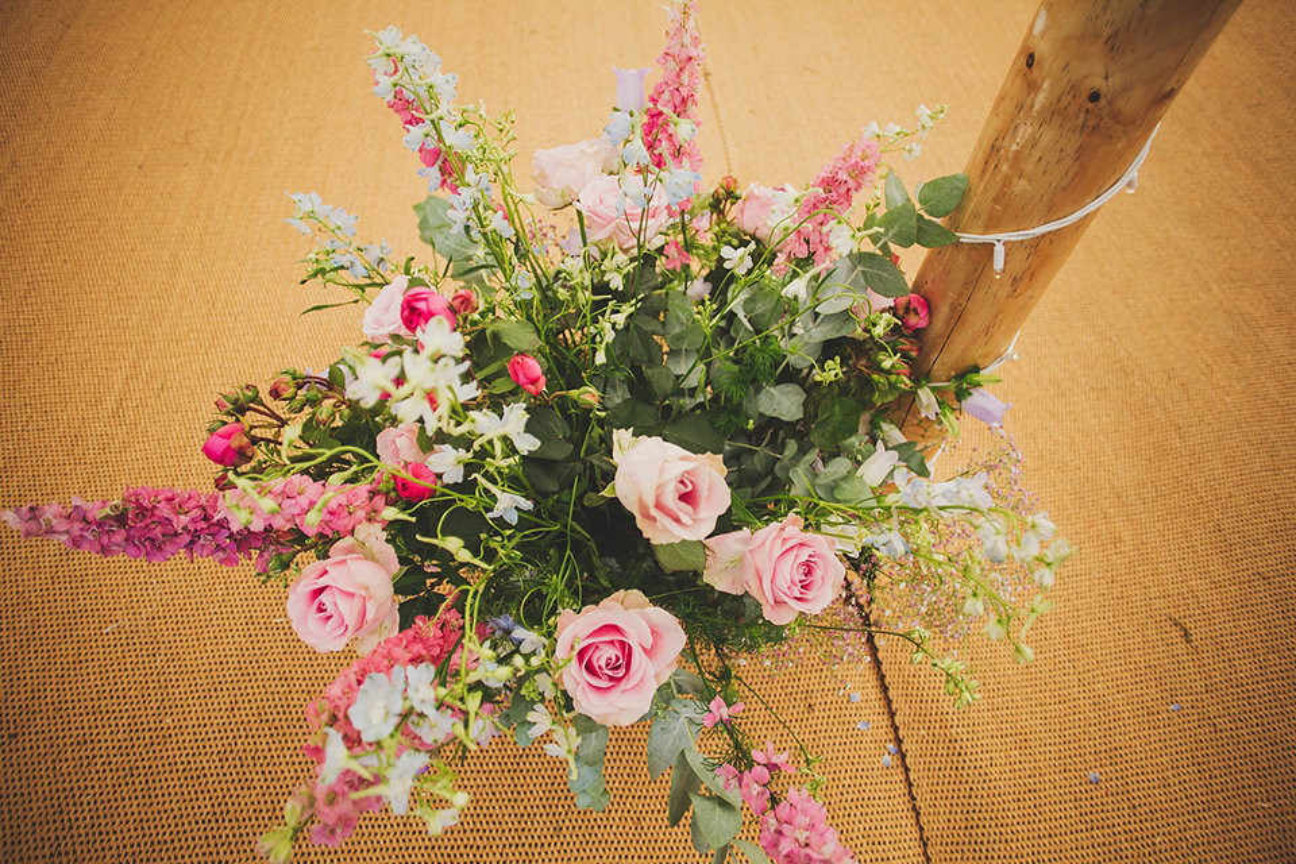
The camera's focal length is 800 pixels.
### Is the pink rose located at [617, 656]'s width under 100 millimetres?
yes

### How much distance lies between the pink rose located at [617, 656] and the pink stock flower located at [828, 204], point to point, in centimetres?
about 29 centimetres

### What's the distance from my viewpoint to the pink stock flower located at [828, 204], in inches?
about 19 inches

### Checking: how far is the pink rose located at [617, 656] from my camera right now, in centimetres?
about 39 centimetres

